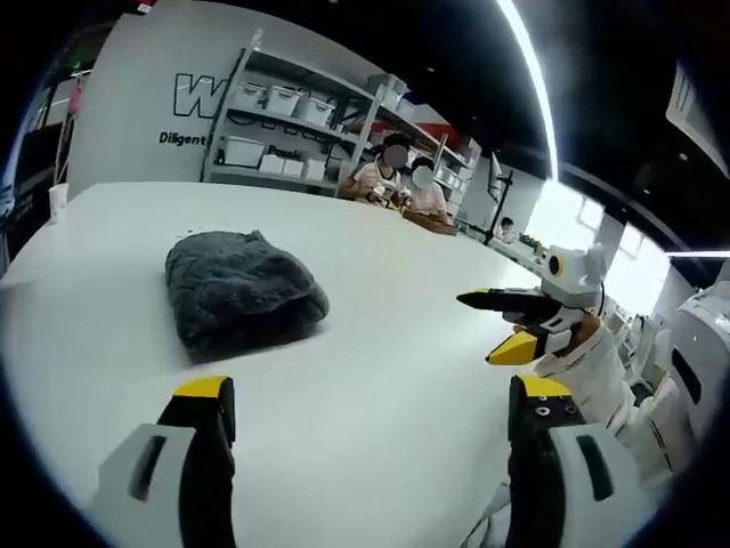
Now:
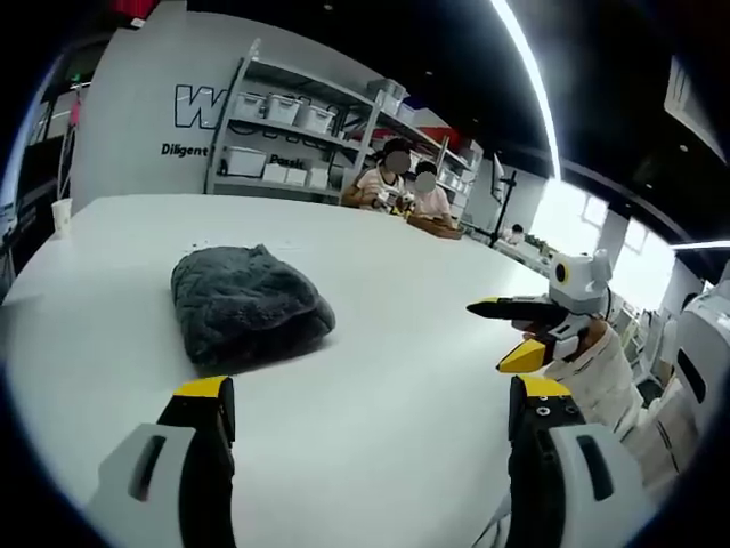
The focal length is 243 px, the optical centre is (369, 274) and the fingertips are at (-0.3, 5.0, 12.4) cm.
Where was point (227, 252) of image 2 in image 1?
[223, 237]
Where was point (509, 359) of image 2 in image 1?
[499, 350]
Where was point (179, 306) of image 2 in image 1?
[173, 288]
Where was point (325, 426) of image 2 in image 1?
[319, 414]
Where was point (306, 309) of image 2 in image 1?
[301, 295]
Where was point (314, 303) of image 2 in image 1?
[309, 288]
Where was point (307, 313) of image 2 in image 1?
[302, 298]
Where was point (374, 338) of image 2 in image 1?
[368, 327]
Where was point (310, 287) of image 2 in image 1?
[306, 272]
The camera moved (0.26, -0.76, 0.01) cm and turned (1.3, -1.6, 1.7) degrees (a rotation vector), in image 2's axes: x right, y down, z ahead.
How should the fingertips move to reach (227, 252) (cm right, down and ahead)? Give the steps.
Match in image 1: (223, 237)
Lens distortion: too large to triangulate
Estimated depth ≈ 28.7 cm
Right of the camera ≈ -19.3 cm
Down from the camera ≈ -2.9 cm
From the fingertips = (right, down, depth) - fingertips = (-19.3, -2.9, 28.7) - (-0.3, 5.0, 12.4) = (-19.0, -7.9, 16.3) cm
Between the fingers? no
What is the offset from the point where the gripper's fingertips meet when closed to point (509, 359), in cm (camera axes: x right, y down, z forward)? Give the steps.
Match in image 1: (499, 350)
Lens distortion: too large to triangulate
Estimated depth ≈ 18.0 cm
Right of the camera ≈ 12.4 cm
Down from the camera ≈ 7.5 cm
From the fingertips = (right, down, depth) - fingertips = (12.4, 7.5, 18.0) - (-0.3, 5.0, 12.4) = (12.7, 2.5, 5.6) cm
Between the fingers? no
